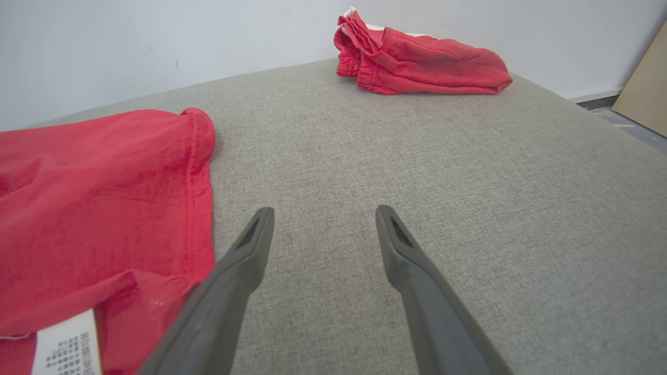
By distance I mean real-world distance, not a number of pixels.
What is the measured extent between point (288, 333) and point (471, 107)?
242 mm

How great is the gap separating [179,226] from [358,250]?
112mm

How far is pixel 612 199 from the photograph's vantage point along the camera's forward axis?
16.0 centimetres

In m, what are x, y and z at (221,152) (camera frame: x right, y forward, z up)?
(-0.092, 0.211, 0.027)

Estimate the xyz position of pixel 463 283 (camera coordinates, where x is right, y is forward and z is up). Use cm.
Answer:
(6.7, 13.0, -5.0)

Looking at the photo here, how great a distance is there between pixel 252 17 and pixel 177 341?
0.557 meters

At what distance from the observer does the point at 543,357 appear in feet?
0.352

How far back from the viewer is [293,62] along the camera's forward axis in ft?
1.766

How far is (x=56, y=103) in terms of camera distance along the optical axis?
0.481 meters

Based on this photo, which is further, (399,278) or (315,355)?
(315,355)

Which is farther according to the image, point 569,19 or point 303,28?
point 569,19

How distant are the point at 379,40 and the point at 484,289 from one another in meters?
0.232

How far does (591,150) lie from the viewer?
7.63 inches

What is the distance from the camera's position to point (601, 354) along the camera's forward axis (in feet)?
0.341

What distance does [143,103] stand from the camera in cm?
32.3

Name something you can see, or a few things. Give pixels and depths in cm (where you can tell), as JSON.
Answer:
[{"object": "tan board", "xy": [643, 89]}, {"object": "hem", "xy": [200, 171], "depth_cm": 19.1}]

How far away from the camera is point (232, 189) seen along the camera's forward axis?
7.13 inches

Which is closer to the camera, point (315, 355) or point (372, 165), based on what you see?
point (315, 355)
